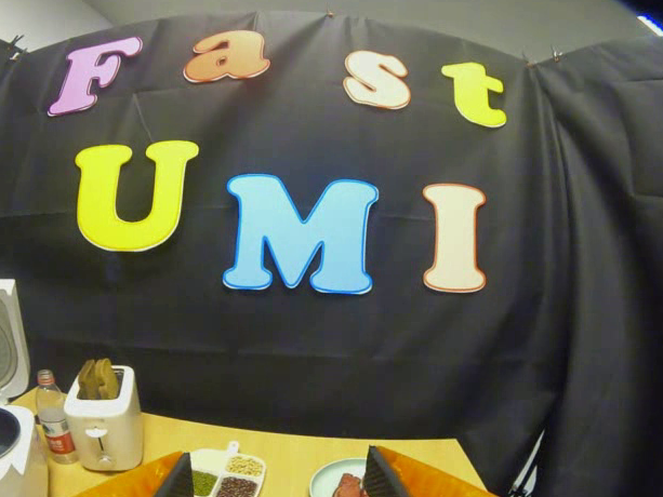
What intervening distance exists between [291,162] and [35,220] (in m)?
0.684

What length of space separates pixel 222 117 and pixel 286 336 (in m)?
0.620

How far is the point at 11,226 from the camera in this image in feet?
2.115

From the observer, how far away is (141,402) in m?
0.698

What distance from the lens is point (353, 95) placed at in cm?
82.9

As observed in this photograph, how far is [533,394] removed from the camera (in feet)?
2.442

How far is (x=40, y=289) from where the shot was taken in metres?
0.664

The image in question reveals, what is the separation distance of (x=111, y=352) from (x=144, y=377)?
0.111 m

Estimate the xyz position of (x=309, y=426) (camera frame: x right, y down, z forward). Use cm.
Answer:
(-4.0, 48.9, 74.9)

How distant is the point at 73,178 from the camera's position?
69.5 cm

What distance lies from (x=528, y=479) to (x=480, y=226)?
0.835 metres

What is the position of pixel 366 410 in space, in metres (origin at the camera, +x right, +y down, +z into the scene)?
(0.098, 0.440, 0.766)

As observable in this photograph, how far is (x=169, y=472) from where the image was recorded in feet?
0.315

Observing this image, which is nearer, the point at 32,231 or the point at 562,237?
the point at 32,231

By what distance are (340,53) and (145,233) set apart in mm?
757

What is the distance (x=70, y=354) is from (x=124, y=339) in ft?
0.602

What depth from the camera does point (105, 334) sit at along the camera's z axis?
2.291 ft

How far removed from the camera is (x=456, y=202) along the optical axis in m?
0.832

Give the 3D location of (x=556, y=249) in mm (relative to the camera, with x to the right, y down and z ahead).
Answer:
(627, -33, 824)
